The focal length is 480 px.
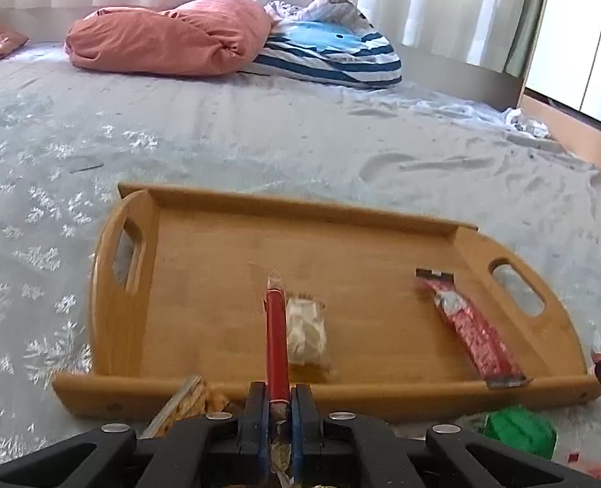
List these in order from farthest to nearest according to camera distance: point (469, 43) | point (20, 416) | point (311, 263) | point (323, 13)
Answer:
point (469, 43) > point (323, 13) > point (311, 263) > point (20, 416)

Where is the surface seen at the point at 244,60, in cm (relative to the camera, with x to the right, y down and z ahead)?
(-13.3, -45.5, 111.3)

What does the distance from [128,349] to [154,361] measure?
0.017 m

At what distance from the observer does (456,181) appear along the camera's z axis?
74.2 centimetres

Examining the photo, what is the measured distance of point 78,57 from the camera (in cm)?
101.6

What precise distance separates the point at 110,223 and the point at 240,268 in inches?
4.17

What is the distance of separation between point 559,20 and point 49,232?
175.7cm

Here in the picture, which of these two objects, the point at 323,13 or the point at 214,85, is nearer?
the point at 214,85

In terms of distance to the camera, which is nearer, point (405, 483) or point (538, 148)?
point (405, 483)

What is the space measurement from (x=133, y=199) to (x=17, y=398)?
0.203 meters

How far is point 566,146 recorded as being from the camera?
4.647 feet

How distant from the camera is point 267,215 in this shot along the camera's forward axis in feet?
1.504

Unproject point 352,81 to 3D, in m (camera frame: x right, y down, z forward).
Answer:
(0.155, -0.484, 1.361)

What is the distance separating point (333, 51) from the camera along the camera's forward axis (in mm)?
1340

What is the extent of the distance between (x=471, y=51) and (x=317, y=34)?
76.7cm

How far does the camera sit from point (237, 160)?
0.559 meters

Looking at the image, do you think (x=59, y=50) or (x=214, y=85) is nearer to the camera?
(x=214, y=85)

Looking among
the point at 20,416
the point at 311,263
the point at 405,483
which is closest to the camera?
the point at 405,483

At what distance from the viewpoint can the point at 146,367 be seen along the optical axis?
25.8 centimetres

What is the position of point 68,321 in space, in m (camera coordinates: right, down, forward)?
(-0.149, 0.048, 0.279)

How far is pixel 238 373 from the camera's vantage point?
0.270 m

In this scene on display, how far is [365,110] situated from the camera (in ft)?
3.506

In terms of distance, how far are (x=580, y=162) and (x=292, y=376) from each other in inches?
48.03
